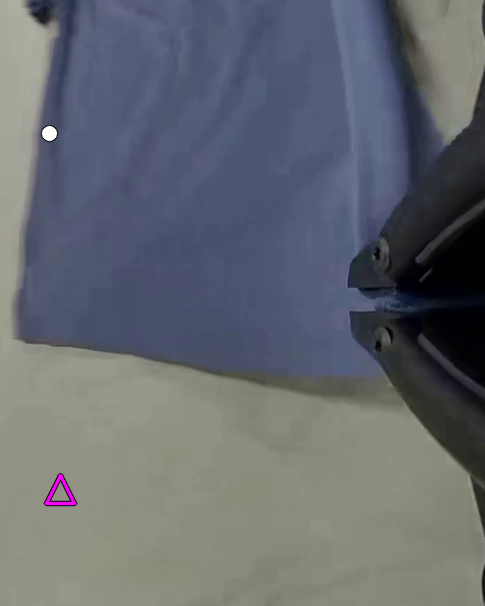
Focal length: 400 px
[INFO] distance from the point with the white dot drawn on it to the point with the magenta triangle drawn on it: 40.0 cm
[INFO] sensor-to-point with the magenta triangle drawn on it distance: 35.9 cm
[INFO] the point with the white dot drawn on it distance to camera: 39.4 cm
